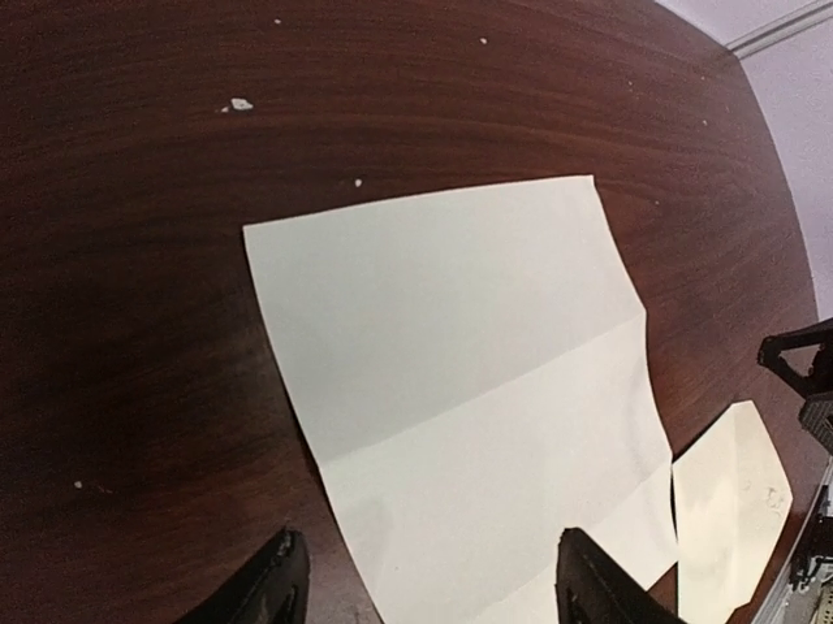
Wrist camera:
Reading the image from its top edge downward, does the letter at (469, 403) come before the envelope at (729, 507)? yes
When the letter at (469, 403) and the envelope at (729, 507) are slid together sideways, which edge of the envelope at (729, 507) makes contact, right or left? left
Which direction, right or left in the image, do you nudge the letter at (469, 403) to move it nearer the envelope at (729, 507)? right
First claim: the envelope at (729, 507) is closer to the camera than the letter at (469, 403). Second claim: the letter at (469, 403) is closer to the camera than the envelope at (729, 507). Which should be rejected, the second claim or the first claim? the first claim
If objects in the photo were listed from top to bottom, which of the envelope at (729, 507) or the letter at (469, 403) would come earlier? the letter
